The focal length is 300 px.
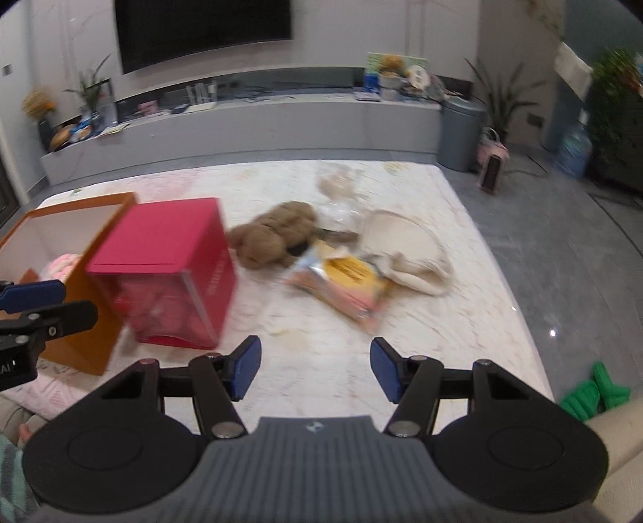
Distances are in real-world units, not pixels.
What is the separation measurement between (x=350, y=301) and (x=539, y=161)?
7.787ft

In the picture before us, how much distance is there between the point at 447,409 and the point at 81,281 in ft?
1.276

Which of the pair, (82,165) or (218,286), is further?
(82,165)

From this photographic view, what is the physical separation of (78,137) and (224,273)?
236.8 cm

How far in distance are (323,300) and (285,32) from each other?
1.713 m

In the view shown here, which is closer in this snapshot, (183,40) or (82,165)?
(183,40)

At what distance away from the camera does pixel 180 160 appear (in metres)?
1.721

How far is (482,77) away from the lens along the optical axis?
57.15 inches

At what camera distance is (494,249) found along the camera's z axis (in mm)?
1027

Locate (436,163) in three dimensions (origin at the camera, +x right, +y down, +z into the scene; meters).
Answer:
(0.686, -0.622, 1.574)

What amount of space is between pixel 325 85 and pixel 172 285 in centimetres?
187.9

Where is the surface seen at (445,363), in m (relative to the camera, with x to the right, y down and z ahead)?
(0.133, 0.097, 0.284)

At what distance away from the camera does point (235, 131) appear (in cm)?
162.7

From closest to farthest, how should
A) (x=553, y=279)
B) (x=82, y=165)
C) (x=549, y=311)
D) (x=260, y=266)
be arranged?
(x=260, y=266)
(x=549, y=311)
(x=553, y=279)
(x=82, y=165)

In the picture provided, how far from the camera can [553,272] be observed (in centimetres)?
92.5

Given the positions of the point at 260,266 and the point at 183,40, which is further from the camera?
the point at 183,40

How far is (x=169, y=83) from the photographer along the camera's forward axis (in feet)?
5.166

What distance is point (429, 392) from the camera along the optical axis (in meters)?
0.074

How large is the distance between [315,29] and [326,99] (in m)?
0.486

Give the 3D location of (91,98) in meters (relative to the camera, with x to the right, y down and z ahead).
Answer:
(-1.629, -1.240, 1.424)

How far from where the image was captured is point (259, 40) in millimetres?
1352

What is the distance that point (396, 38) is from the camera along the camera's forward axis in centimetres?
137.8

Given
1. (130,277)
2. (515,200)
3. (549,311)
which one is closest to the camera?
(130,277)
